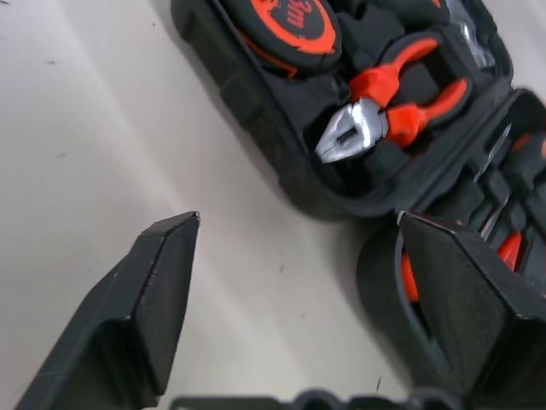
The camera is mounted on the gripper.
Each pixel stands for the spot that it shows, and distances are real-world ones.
From the spot at pixel (473, 295) to the spot at pixel (240, 251) it is 84 mm.
The spot at pixel (57, 155) lies at roughly 114 mm from the camera.
A straight line from the spot at pixel (57, 155) to the spot at pixel (304, 291) would be 105 mm long.
In terms of distance to the camera, between the spot at pixel (304, 291) and the spot at pixel (473, 295) the larger belongs to the spot at pixel (304, 291).
